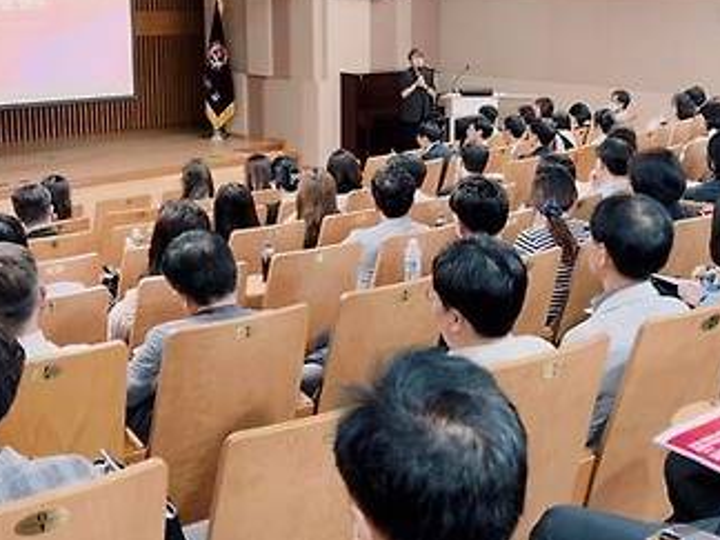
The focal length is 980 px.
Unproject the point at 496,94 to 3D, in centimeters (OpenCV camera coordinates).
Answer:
(203, -260, 1422)

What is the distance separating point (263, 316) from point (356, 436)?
154cm

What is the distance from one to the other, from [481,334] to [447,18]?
13269 millimetres

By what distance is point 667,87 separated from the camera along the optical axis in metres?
12.9

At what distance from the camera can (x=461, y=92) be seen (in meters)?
14.4

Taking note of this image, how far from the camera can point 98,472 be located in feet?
6.84

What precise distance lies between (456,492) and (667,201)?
342 centimetres

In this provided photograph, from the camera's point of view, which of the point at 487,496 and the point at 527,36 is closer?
the point at 487,496

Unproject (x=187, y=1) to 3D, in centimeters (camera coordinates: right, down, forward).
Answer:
(-254, -400, 1456)

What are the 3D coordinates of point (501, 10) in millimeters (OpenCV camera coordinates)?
(2149, -3972, 14530)

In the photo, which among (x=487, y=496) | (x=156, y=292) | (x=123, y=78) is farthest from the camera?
(x=123, y=78)

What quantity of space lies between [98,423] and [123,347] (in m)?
0.25

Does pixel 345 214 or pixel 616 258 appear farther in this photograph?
pixel 345 214

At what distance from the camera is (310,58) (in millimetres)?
13364

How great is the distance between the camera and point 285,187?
8.49 metres

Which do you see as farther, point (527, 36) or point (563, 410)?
point (527, 36)

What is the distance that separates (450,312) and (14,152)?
38.4 ft

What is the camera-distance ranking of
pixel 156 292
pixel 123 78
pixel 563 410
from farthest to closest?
pixel 123 78 > pixel 156 292 > pixel 563 410

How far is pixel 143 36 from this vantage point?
46.9 ft

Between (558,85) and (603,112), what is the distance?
4.59 meters

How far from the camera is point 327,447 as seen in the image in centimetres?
207

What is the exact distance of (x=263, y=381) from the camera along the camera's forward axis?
2966 mm

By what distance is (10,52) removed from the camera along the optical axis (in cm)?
1180
